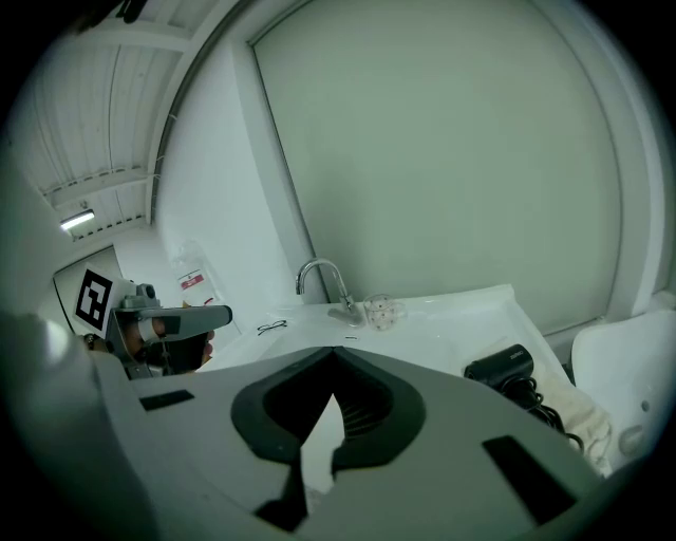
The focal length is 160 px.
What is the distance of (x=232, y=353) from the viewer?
0.55 m

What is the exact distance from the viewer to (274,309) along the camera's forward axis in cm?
80.7

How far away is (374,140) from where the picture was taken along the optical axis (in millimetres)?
481

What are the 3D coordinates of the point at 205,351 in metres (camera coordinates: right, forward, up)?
(-0.178, 0.164, -0.111)

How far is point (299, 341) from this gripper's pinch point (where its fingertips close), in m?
0.53

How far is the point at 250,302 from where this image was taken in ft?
3.11

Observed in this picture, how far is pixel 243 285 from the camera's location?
3.005 ft

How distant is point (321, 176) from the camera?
620 mm

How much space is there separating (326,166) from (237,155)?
433 millimetres

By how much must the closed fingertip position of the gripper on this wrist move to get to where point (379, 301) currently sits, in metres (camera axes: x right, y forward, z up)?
(0.139, 0.379, -0.049)

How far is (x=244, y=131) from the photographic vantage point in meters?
0.51

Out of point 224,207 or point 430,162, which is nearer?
point 430,162

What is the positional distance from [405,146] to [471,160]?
0.23 metres

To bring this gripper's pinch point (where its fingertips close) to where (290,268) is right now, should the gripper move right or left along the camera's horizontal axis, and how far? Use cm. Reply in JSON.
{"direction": "left", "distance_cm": 19.5}

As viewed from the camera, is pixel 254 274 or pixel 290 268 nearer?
pixel 290 268

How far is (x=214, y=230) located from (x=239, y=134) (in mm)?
603

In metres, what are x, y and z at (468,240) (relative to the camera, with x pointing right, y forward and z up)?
(0.462, 0.467, 0.103)

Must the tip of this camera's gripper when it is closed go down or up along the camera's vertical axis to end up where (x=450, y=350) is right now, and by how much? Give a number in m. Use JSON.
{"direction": "down", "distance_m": 0.154}

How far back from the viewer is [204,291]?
114.9 centimetres

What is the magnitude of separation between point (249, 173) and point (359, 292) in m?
0.73

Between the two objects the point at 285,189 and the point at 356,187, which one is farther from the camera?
the point at 285,189

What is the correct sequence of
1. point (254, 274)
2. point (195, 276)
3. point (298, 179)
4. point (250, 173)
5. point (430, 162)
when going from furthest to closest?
point (195, 276) > point (254, 274) > point (298, 179) > point (250, 173) > point (430, 162)

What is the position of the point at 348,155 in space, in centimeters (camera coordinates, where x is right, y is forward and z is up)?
(4.0, 54.3, 44.1)

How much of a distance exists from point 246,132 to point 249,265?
2.132 ft

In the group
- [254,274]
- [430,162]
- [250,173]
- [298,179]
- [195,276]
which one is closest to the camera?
[430,162]

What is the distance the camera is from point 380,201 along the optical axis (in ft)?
1.83

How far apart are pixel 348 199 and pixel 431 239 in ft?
1.17
